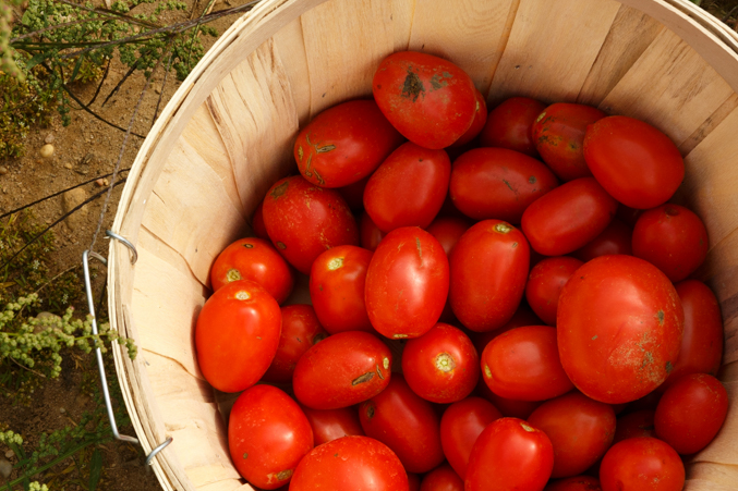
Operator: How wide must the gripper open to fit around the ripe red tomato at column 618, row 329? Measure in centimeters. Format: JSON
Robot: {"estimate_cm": 8.8}
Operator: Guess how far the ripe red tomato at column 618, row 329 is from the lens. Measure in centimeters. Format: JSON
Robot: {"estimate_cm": 58.3}
